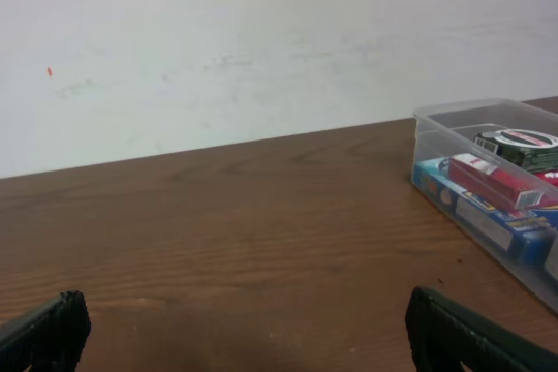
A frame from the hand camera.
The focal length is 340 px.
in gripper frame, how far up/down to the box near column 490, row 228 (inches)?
down: 4.3in

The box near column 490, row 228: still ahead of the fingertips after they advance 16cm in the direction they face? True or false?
true

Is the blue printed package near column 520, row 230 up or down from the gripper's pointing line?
down

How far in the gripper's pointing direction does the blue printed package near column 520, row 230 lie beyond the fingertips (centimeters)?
18.7cm

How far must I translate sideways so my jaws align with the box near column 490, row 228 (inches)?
right: 9.9in

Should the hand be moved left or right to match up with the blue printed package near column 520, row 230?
right

